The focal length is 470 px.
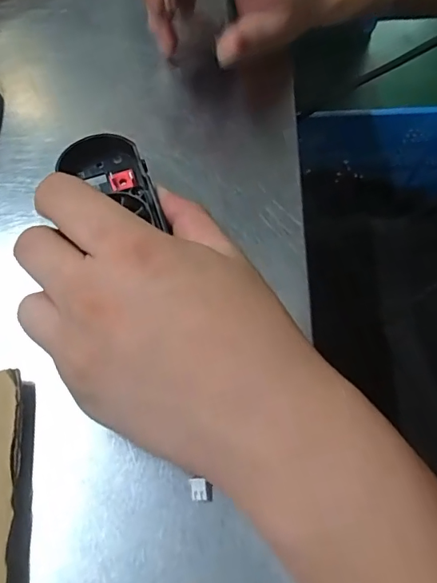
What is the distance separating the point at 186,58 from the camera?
1.068ft

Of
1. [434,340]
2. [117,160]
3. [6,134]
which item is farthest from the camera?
[434,340]

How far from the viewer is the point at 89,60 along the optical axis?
1.080ft

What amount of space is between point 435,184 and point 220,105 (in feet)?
3.33

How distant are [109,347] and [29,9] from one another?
13.06 inches

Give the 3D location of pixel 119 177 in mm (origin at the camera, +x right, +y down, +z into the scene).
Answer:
(-53, -60, 239)

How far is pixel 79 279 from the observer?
0.557 feet

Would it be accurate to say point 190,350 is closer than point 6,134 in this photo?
Yes

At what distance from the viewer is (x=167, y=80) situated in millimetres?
318

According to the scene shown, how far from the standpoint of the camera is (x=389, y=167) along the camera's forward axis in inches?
44.23

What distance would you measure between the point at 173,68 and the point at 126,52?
0.04m

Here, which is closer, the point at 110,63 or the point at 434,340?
the point at 110,63

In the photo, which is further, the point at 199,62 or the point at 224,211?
the point at 199,62

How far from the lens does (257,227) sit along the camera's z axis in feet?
0.88

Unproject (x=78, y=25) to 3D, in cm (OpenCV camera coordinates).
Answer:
(-11.1, -21.3, 34.4)

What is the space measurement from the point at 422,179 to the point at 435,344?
74.7 cm

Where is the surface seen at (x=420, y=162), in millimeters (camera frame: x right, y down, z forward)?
(465, -306, 1131)

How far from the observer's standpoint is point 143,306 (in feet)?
0.54

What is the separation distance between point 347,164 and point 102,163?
0.94 m

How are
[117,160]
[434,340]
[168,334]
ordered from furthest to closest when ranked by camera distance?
[434,340] → [117,160] → [168,334]

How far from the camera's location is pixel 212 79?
32.0 cm

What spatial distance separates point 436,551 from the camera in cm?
17.1
